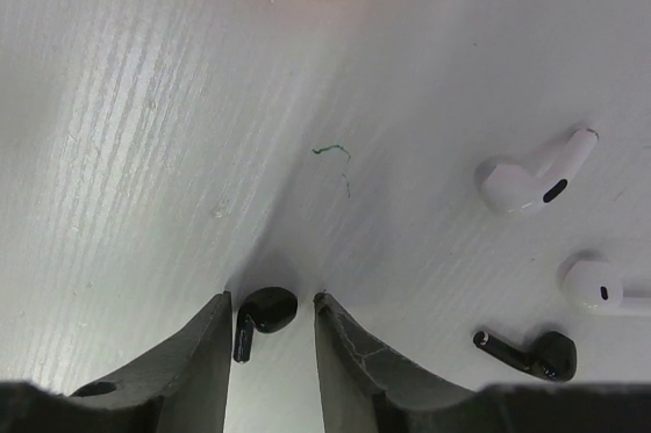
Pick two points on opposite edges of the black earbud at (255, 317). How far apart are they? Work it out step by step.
True span ≈ 1.3 cm
Edges: (243, 304), (269, 332)
Apparent span = √((269 − 243)² + (332 − 304)²) = 38 px
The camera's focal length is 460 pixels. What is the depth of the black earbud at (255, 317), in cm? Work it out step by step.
Distance = focal length × true span ÷ apparent span = 460 × 1.3 ÷ 38 = 15.7 cm
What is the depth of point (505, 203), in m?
0.125
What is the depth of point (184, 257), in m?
0.146
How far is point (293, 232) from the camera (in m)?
0.141
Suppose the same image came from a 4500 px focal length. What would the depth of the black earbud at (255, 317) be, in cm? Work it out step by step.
Distance = focal length × true span ÷ apparent span = 4500 × 1.3 ÷ 38 = 153.9 cm
